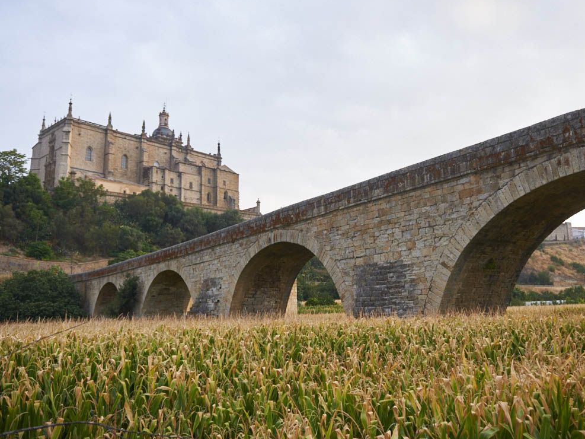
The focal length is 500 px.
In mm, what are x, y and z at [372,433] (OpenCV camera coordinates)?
(402, 1071, 2507)

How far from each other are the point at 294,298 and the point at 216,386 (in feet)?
56.3

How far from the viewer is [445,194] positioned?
956 cm

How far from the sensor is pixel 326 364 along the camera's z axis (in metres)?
4.95

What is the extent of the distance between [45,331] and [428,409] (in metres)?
6.58

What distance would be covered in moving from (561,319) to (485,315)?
7.24 feet

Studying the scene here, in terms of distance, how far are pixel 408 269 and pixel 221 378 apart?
6.39 metres

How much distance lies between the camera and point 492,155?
870 cm

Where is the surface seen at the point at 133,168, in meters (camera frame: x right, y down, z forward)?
(-22.33, -7.13, 70.64)

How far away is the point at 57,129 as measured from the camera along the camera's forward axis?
65798 mm

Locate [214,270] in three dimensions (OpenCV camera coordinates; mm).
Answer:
(-2755, 1822, 17900)

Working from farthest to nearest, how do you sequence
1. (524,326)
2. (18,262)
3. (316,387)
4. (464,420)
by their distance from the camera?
(18,262)
(524,326)
(316,387)
(464,420)

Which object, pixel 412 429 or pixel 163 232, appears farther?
pixel 163 232

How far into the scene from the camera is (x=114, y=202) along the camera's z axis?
59.7 meters

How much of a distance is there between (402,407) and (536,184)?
254 inches

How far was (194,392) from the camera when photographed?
383 cm

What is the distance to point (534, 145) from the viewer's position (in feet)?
26.4

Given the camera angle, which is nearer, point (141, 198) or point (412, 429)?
point (412, 429)

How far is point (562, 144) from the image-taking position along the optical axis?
25.0 ft

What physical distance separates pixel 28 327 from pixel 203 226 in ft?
161

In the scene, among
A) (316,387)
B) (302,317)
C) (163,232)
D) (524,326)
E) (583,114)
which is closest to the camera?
(316,387)

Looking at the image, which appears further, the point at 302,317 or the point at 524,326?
the point at 302,317

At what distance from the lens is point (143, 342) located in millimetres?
5848
